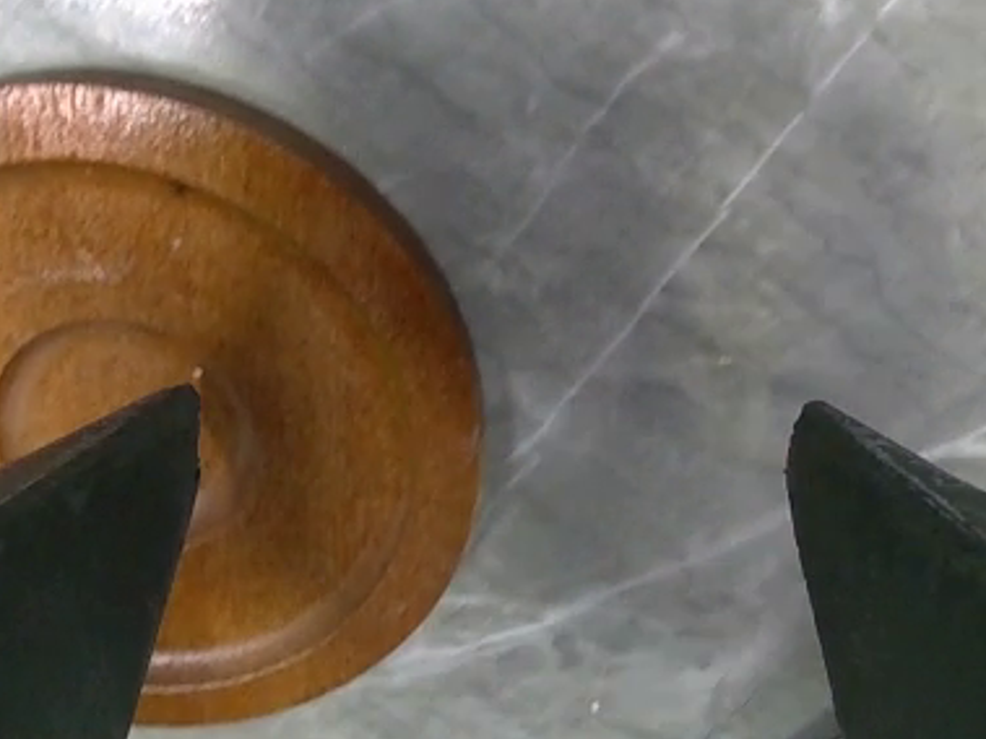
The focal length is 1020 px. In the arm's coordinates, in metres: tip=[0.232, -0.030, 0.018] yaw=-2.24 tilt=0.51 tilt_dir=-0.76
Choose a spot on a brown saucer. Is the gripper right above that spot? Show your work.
Brown saucer: pixel (32, 253)
Spot straight below the gripper: (489, 411)
Gap right in the image ≈ -0.064 m
Gap up in the image ≈ 0.025 m
Image right, in the arm's axes = (cos(yaw), sin(yaw)) = (cos(-2.24), sin(-2.24)) = (-0.620, -0.784)
Image up, in the arm's axes = (-sin(yaw), cos(yaw)) = (0.784, -0.620)
Move = gap right × image right + gap up × image up = -0.064 × (-0.620, -0.784) + 0.025 × (0.784, -0.620) = (0.059, 0.035) m
Target = tip + move = (0.232, -0.030) + (0.059, 0.035) = (0.291, 0.005) m
Distance to move = √(0.059² + 0.035²) = 0.069 m
Lined up (within 0.02 m)? 0.069 ≥ 0.02, so no
